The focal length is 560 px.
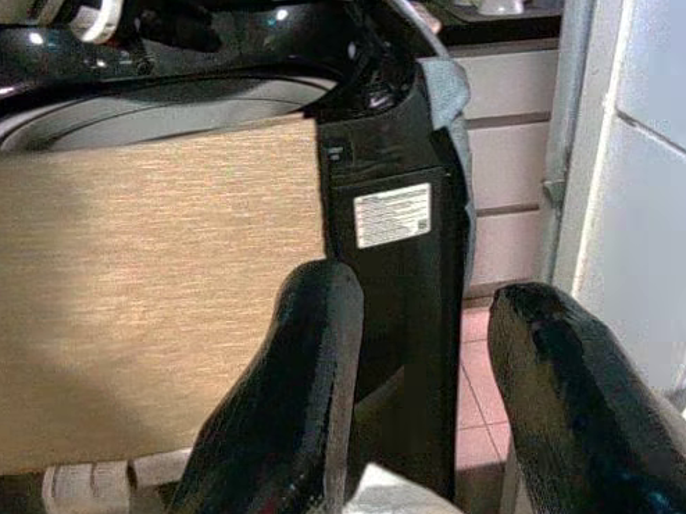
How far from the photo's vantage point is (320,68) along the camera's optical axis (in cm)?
71.4

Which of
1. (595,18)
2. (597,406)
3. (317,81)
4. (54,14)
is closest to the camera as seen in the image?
(597,406)

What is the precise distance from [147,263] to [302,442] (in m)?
0.405

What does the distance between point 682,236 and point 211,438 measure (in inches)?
12.23

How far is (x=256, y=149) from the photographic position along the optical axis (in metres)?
0.411

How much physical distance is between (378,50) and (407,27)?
33 mm

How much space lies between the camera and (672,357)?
0.328 meters

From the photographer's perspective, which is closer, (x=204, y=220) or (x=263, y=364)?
(x=263, y=364)

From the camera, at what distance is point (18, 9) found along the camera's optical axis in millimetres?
373

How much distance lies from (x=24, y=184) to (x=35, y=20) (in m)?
0.111

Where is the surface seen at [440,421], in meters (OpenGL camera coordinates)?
(0.104, -0.174, -0.593)

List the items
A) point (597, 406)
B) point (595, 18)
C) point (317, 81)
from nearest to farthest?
1. point (597, 406)
2. point (595, 18)
3. point (317, 81)

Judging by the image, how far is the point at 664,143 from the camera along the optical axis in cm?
30.0

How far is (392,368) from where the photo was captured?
541 millimetres

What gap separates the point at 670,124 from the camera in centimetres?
29.2

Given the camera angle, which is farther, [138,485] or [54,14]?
[138,485]

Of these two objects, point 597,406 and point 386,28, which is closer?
point 597,406

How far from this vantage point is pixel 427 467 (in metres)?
0.637

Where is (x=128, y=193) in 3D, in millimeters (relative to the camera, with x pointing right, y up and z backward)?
(-154, 46, -416)

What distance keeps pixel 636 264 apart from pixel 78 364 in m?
0.429

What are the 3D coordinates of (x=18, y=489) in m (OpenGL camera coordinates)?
(-0.282, -0.203, -0.516)

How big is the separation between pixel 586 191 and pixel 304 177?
202 mm

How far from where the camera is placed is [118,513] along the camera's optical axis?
1.652ft
